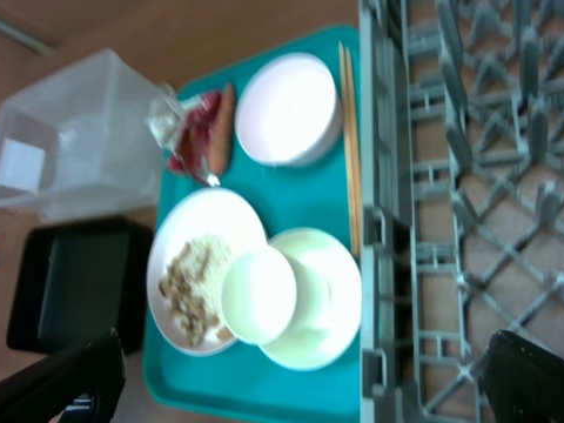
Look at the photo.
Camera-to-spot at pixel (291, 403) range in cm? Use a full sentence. The spot at pixel (291, 403) has a depth from the camera of 36.4 cm.
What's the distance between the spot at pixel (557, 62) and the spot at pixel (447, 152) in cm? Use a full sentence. From the spot at pixel (557, 62) to the spot at pixel (447, 152) it is 10.9 cm.
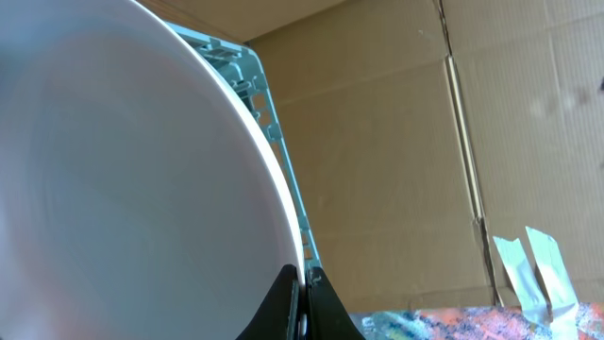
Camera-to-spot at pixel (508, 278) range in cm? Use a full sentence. The spot at pixel (508, 278) has a depth from the camera of 71.9 cm.
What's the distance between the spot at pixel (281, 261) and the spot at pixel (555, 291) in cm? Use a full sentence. From the spot at pixel (281, 261) to the spot at pixel (555, 291) it is 87.7 cm.
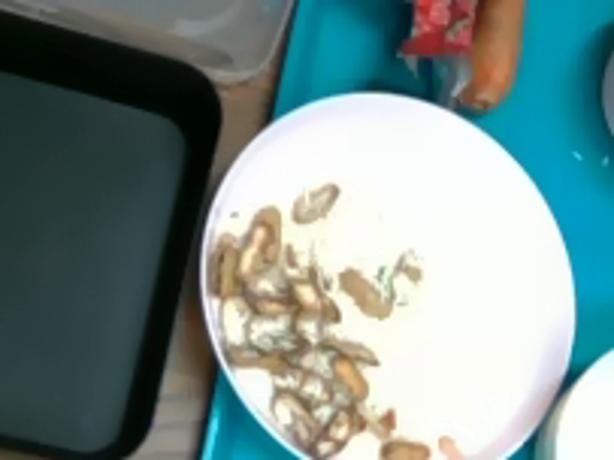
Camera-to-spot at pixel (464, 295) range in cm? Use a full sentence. The spot at pixel (464, 295) has a depth from the camera of 47.6 cm.
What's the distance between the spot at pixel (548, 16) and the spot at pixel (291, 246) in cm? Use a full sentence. From the spot at pixel (548, 16) to the spot at pixel (291, 246) it is 21.0 cm.
